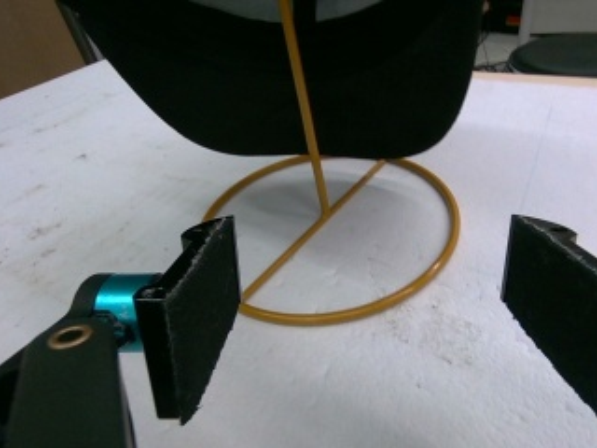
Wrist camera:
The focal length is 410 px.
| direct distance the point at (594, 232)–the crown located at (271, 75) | 0.183 m |
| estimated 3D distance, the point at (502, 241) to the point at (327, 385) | 0.120 m |
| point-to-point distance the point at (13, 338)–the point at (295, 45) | 0.201 m |
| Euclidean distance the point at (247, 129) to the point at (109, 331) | 0.179 m |
